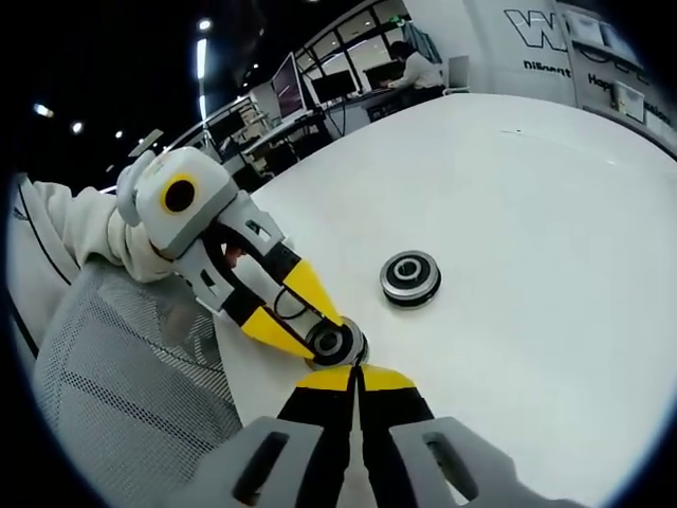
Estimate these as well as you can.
Quick one: depth of the held wheel located at column 334, row 342, in centimeters? Digits only.

13.3

So how far away from us is point column 266, row 174 in this picture, in centimeters? Digits only.

356.1

Which object lies further away from the lens, point column 486, row 114 or point column 201, row 158?

point column 486, row 114

